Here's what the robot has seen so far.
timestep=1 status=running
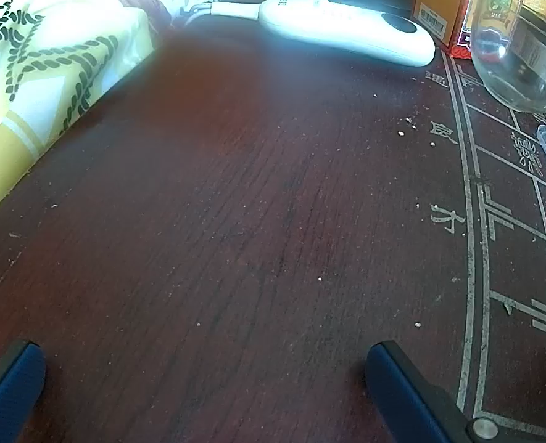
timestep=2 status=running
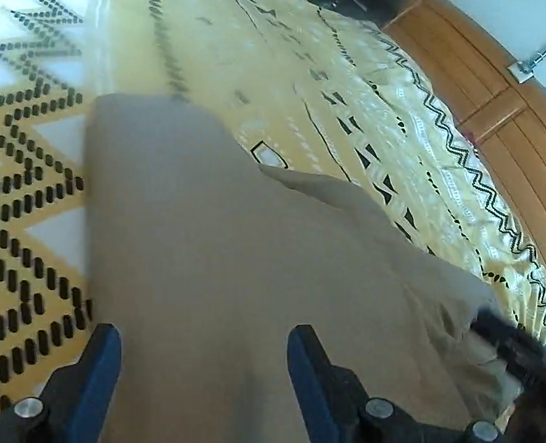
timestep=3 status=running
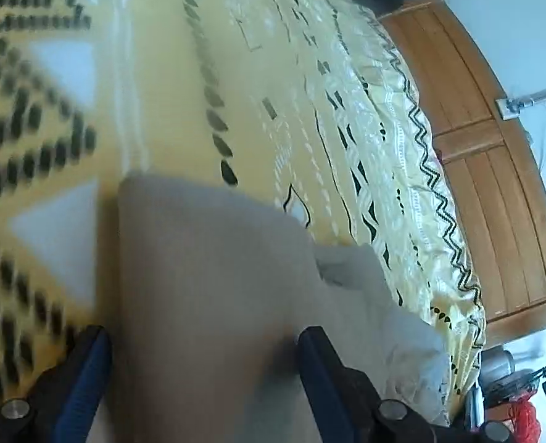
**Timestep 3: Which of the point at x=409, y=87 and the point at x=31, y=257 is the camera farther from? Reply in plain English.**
The point at x=409, y=87, it's more distant.

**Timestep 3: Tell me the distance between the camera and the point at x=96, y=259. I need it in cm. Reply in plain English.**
The point at x=96, y=259 sits about 11.2 centimeters away.

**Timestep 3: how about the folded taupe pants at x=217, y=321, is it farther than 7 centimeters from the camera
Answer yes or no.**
Yes

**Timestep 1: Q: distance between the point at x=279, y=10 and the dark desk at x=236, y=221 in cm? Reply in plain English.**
I'd say 11.5 centimeters.

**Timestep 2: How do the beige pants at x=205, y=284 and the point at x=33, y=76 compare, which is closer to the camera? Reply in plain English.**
The beige pants at x=205, y=284 are in front.

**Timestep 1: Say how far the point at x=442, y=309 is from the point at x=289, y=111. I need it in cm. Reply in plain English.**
Somewhere around 8.7 centimeters.

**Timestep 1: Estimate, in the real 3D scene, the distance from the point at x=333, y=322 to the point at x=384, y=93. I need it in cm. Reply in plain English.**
About 11.4 centimeters, straight-line.

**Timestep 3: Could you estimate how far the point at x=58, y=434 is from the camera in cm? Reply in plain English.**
It's 5.9 centimeters away.

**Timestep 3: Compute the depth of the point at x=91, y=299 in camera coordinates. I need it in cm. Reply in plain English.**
That's 10.6 centimeters.

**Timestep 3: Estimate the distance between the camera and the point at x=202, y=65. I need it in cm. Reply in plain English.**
Its depth is about 23.7 centimeters.

